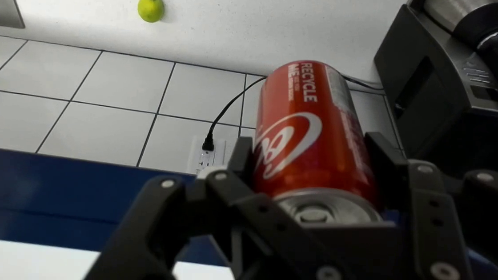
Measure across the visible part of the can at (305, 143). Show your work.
Actual size ≈ 5.0 cm
Edge pixels: (254, 150), (363, 137)
Apparent size = √((363 - 254)² + (150 - 137)²) = 110 px
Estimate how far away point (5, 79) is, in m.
0.78
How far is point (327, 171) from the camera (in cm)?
12.5
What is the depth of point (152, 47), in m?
0.88
